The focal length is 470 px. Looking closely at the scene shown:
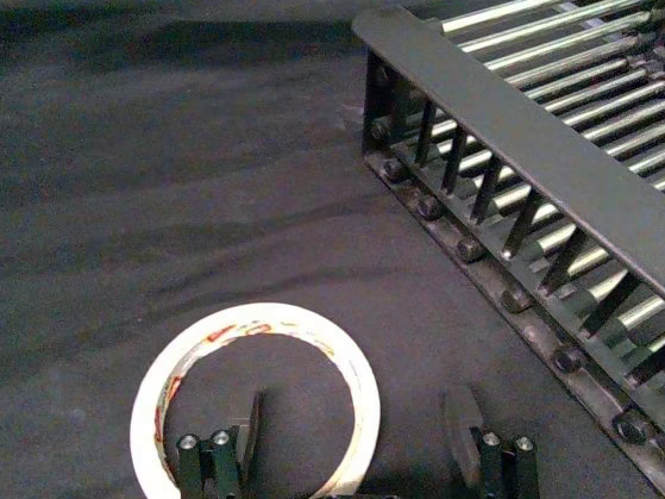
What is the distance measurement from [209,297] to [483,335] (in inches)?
4.96

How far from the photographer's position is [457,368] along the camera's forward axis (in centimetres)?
19.5

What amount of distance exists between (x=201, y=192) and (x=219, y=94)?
0.100 metres

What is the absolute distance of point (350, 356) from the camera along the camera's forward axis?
190 millimetres

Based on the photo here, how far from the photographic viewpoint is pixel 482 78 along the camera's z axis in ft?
0.576

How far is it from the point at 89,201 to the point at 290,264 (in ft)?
0.410

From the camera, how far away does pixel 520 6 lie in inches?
9.55

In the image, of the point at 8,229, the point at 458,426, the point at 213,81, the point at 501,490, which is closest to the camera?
the point at 501,490

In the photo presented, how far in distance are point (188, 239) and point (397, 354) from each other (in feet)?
0.402

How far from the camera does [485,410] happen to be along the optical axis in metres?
0.183

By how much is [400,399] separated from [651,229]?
0.108 metres

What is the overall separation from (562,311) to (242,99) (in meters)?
0.245

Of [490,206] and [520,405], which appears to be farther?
[490,206]

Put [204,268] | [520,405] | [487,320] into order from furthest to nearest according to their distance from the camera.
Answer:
1. [204,268]
2. [487,320]
3. [520,405]

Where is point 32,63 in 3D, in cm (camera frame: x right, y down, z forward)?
(-23.2, -14.4, 36.4)

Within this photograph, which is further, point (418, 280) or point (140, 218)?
point (140, 218)

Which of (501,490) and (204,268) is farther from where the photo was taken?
(204,268)

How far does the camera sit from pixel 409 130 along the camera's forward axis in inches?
10.14

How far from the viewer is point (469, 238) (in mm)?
223

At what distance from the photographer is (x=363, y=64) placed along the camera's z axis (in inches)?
13.91

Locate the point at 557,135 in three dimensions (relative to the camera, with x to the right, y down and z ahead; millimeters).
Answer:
(74, -38, 154)

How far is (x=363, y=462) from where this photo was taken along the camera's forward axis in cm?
16.2

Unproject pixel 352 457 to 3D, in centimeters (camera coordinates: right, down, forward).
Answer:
(0.7, 7.4, 16.3)
